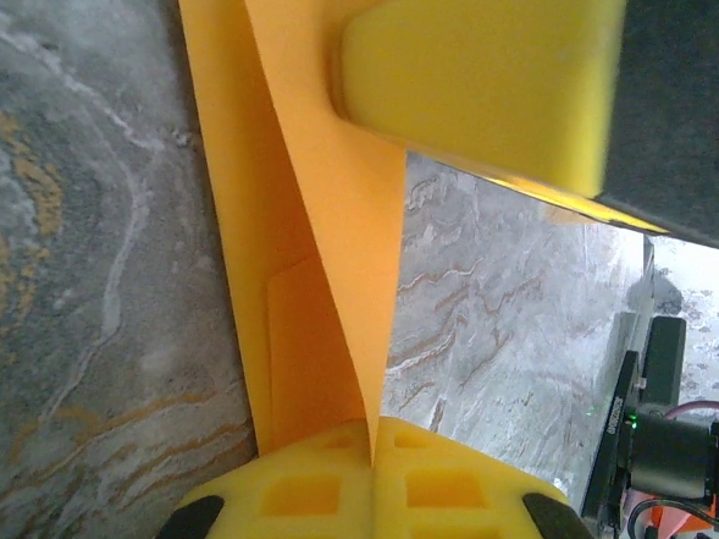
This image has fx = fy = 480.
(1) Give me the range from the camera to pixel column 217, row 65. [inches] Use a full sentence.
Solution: The estimated depth of pixel column 217, row 65 from the camera is 2.7 in.
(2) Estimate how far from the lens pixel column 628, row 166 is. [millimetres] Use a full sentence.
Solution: The depth of pixel column 628, row 166 is 63 mm.
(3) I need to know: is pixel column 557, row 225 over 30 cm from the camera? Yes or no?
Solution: no
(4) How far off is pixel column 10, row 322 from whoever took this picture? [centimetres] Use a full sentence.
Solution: Pixel column 10, row 322 sits 5.2 cm from the camera.
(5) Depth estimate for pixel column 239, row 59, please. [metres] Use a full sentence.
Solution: The distance between the lens and pixel column 239, row 59 is 0.070 m.
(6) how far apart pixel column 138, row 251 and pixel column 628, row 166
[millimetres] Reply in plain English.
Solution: Straight-line distance, pixel column 138, row 251 to pixel column 628, row 166: 66 mm.
